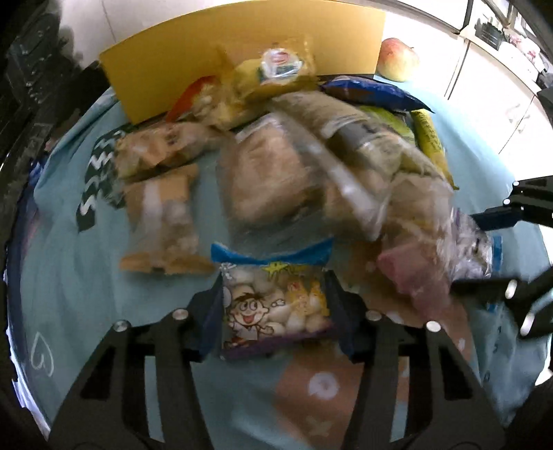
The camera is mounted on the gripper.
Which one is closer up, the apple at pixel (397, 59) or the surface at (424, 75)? The closer one is the apple at pixel (397, 59).
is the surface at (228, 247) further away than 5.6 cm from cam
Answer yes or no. yes
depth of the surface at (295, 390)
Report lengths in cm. Close to 9.2 cm.
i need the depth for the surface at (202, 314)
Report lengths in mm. 77 mm or so.
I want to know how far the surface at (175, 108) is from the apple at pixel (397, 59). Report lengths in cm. Best guess: 31.0 cm.
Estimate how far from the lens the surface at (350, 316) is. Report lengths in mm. Depth: 77 mm.
